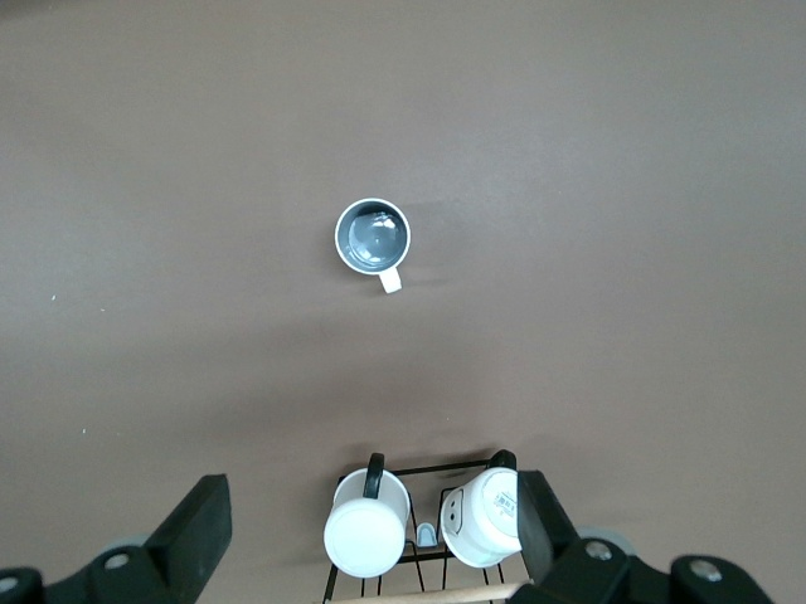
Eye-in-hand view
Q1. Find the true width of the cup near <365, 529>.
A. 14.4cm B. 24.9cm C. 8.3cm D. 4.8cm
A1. C.

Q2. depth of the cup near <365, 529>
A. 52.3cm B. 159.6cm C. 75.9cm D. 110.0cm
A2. A.

